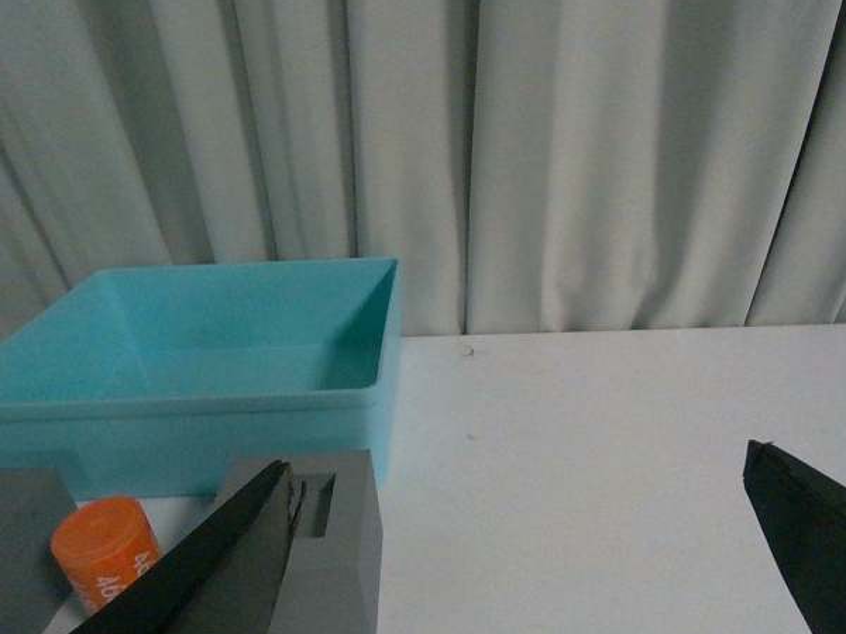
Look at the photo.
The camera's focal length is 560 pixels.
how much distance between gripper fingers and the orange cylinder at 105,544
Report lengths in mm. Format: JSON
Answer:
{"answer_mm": 293}
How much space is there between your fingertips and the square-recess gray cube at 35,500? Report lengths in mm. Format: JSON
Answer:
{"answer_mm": 355}
